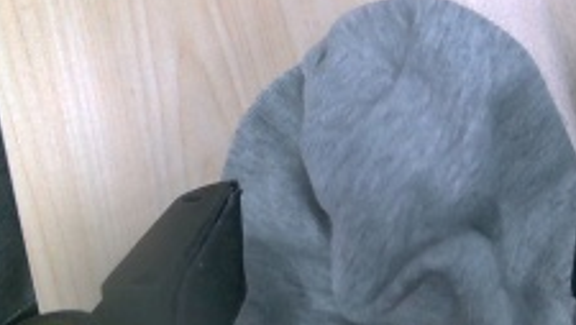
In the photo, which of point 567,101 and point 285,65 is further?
point 285,65

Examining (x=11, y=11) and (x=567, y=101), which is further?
(x=11, y=11)

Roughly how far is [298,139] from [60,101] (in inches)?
3.48

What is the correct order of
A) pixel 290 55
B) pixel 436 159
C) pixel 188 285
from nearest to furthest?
1. pixel 188 285
2. pixel 436 159
3. pixel 290 55

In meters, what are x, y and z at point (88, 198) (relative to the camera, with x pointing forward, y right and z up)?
(0.199, -0.067, -0.012)

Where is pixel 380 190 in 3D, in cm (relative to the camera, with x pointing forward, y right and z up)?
(15.9, 2.7, -0.8)

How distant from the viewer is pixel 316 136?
0.167 m

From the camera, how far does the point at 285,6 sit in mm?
189

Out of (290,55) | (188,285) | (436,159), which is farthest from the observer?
(290,55)

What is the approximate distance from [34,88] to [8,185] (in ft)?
0.427

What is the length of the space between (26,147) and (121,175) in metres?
0.036

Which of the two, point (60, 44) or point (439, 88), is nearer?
point (439, 88)

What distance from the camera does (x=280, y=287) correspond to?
17.2 centimetres

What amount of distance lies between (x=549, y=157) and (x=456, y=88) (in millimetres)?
34

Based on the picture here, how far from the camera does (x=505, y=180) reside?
6.30 inches

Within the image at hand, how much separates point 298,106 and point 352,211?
39 millimetres

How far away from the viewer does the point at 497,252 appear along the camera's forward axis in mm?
160

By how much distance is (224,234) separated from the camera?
0.093 m

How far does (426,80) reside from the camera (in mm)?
162

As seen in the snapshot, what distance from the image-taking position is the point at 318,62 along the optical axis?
176 mm

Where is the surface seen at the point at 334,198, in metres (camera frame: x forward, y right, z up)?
(0.164, 0.014, -0.011)

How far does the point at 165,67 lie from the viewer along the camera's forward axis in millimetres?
197

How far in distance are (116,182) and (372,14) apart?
102 mm
